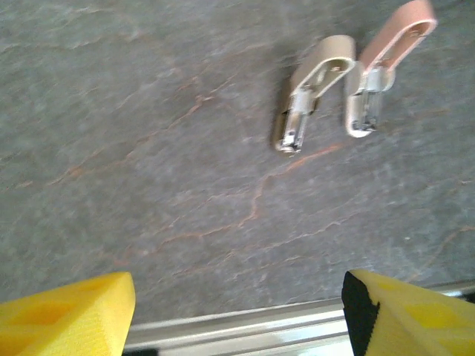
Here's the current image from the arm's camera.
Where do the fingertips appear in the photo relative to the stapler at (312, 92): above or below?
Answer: below
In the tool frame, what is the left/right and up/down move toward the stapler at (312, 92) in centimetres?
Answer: 5.8 cm to the right; 3.3 cm up
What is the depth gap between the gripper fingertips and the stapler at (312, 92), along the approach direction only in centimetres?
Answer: around 16.8 cm
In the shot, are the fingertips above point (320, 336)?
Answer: yes
